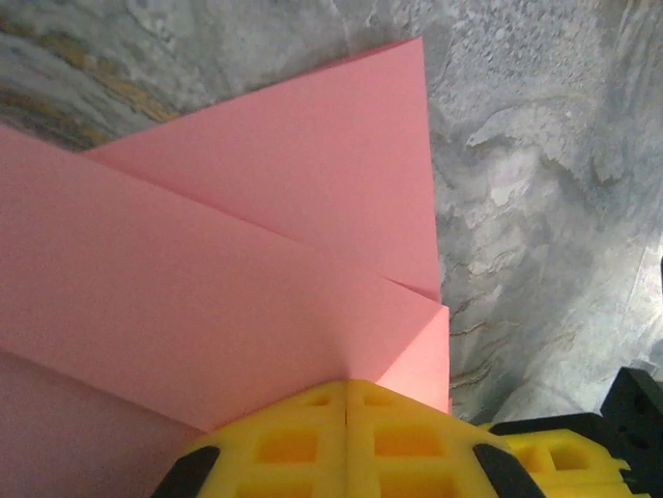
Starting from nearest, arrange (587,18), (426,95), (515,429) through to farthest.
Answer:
(426,95), (587,18), (515,429)

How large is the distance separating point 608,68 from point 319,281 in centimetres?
12.7

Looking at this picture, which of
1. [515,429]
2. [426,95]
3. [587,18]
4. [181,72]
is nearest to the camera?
[181,72]

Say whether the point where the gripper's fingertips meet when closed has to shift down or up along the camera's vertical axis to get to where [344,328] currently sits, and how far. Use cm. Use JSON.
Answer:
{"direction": "up", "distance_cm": 1.9}

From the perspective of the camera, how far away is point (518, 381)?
17.0 cm

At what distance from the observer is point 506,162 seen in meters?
0.109

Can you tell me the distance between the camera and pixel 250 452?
63mm

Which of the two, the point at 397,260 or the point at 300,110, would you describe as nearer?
the point at 300,110

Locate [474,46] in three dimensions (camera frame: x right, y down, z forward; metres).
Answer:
(0.029, -0.043, 0.086)

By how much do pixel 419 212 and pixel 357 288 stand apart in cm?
2.2

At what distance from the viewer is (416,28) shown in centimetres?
7.4

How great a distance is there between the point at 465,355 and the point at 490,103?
7.7 cm

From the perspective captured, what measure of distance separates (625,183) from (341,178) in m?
0.170

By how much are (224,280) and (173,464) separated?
1.28 inches

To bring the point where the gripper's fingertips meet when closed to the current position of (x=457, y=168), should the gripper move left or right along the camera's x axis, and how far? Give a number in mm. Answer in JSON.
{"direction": "right", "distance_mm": 27}

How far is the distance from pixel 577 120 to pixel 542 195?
0.027m

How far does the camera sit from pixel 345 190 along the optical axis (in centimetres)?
7.1

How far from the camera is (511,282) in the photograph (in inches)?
5.31

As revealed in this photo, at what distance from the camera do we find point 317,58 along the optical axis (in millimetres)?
63

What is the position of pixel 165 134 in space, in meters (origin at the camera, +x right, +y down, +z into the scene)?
(-0.022, -0.015, 0.051)

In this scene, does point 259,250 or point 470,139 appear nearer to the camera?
point 259,250

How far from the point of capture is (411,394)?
0.353 feet

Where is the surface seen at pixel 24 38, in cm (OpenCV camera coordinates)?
(-3.2, -2.1, 4.1)

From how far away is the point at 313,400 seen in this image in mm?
79

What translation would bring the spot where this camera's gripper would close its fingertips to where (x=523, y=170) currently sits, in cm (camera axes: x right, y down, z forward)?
(5.2, -5.8, 2.3)

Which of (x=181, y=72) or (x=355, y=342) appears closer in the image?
(x=181, y=72)

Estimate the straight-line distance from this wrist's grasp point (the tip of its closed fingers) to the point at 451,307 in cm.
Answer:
4.2
